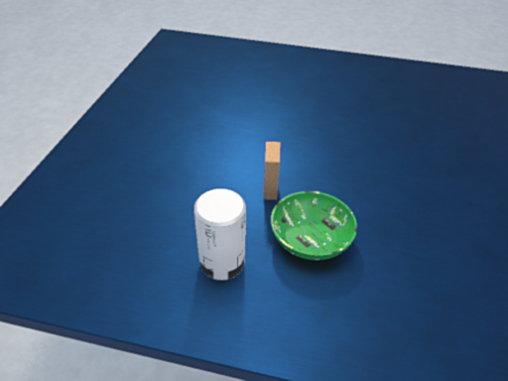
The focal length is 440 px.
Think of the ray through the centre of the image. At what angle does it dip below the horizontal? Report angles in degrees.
44
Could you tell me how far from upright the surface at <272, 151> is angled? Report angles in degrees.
90
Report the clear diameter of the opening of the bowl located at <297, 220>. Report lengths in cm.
12.3
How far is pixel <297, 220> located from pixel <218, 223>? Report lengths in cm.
20.0
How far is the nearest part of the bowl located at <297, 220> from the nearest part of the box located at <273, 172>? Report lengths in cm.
3.0
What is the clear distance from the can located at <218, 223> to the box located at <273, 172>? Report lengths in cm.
11.4
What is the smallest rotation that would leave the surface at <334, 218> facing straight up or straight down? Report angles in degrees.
45
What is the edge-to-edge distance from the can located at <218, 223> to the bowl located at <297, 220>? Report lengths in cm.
4.8
